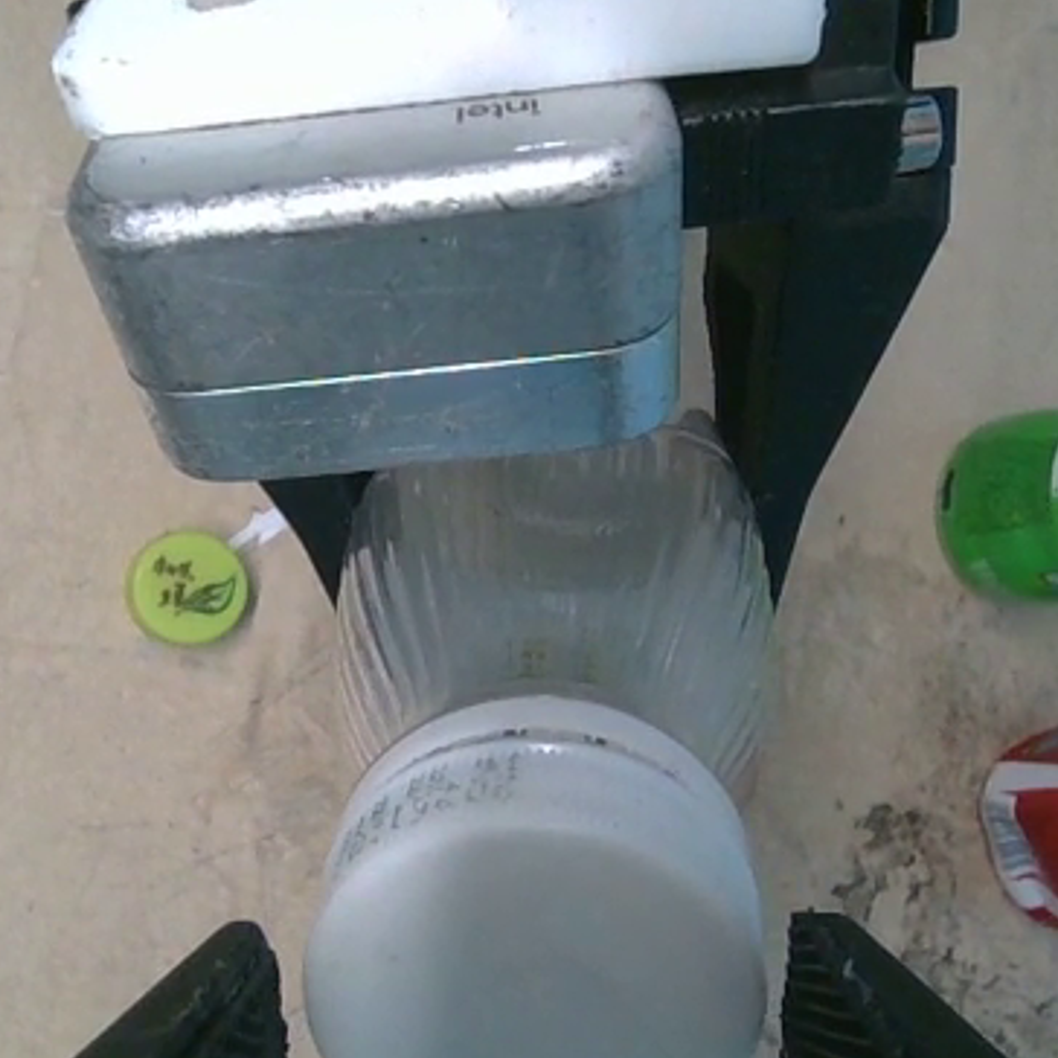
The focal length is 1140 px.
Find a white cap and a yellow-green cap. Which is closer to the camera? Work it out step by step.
White cap: at (533, 975), depth ≈ 9.5 cm
Yellow-green cap: at (190, 591), depth ≈ 29.0 cm
Depths: 9.5 < 29.0
Closer to the camera: white cap
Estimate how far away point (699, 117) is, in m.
0.08
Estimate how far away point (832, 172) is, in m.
0.08
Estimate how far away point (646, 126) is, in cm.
7.2
